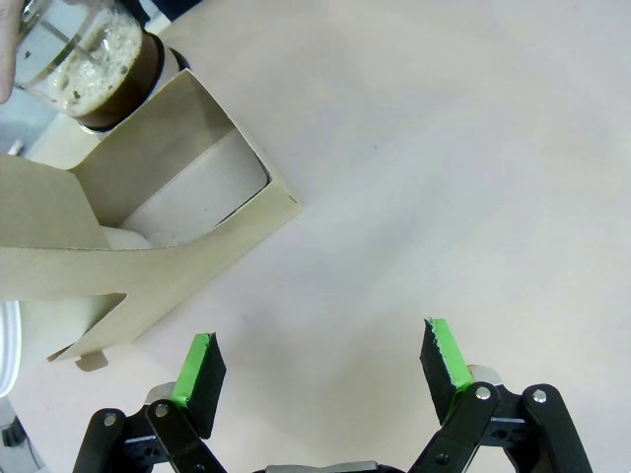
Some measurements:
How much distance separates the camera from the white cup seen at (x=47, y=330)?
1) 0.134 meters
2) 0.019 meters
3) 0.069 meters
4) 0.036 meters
1
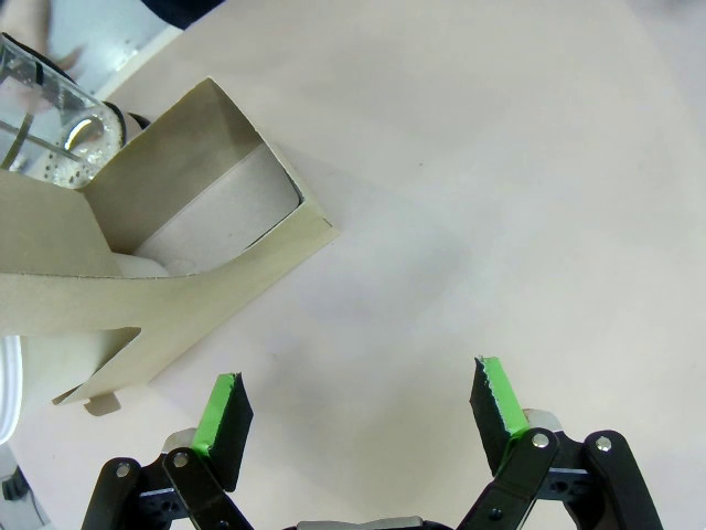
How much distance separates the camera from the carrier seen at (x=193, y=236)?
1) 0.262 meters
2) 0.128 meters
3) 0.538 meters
1
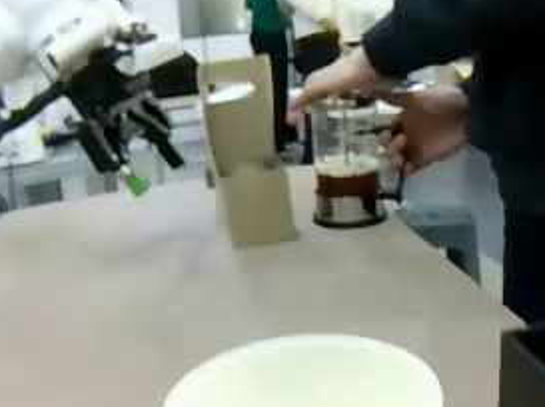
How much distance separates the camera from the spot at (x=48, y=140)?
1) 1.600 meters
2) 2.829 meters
2
